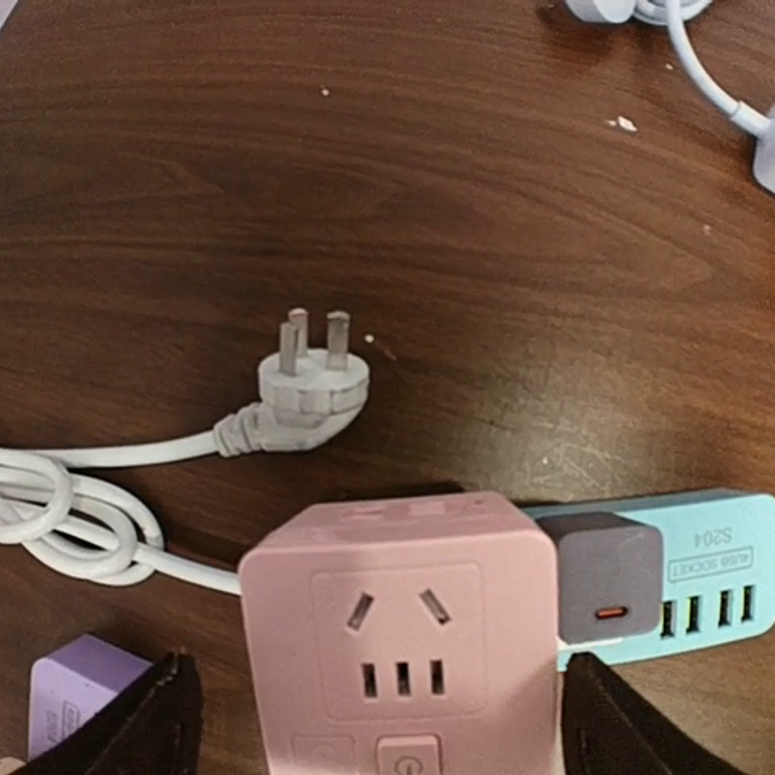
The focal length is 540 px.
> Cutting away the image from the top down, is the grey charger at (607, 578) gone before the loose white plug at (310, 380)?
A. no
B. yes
A
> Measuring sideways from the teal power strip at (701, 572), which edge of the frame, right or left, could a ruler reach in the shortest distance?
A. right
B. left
A
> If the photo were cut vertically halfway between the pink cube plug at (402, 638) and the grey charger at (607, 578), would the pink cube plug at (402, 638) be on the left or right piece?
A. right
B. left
B
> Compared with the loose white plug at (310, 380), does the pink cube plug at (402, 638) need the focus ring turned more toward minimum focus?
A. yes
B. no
A
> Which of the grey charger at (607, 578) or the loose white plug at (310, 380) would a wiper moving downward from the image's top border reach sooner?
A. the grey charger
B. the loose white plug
B
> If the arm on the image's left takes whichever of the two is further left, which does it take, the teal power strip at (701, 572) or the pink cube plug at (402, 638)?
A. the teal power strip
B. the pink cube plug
B
